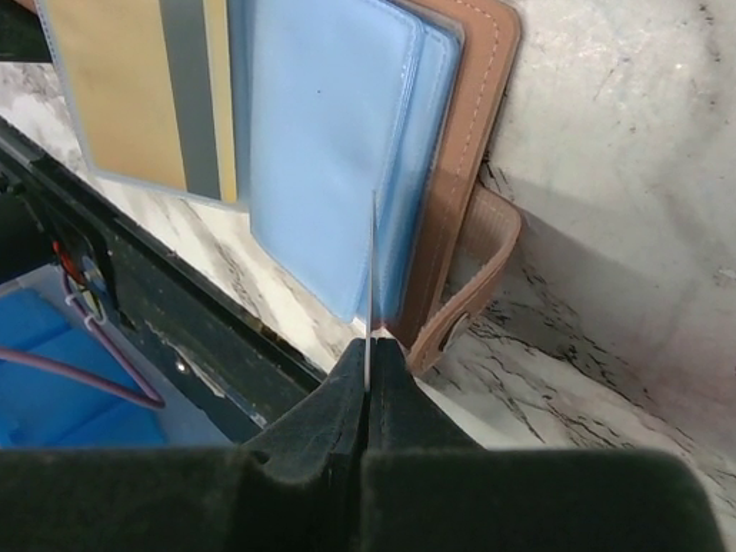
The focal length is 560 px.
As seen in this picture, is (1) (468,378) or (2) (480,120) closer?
(2) (480,120)

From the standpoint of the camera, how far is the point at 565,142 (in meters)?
0.115

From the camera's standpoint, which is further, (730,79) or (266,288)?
(266,288)

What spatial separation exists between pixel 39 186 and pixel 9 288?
1.019 ft

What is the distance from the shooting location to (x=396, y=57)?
0.123 metres

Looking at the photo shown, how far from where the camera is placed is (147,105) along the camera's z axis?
181 millimetres

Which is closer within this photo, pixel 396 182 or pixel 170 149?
pixel 396 182

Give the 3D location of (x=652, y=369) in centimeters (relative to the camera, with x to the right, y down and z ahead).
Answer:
(6.5, 2.2, 12.5)

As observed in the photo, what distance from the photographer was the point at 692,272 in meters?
0.108

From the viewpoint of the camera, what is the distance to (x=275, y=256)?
194 mm

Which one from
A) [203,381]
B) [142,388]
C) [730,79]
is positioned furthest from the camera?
[142,388]

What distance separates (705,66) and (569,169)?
0.107 feet

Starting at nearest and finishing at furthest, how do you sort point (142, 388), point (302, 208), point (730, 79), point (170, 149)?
point (730, 79)
point (302, 208)
point (170, 149)
point (142, 388)

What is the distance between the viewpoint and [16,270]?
439 millimetres

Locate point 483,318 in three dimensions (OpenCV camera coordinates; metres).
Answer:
(0.033, 0.012, 0.157)

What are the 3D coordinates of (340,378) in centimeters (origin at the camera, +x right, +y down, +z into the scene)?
(-0.5, 2.0, 11.1)

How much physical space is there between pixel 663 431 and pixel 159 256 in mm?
306

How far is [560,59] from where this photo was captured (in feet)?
0.351

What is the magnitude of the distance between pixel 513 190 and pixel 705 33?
0.167ft

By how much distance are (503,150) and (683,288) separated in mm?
48

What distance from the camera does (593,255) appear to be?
0.401 feet

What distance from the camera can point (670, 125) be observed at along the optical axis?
0.321ft
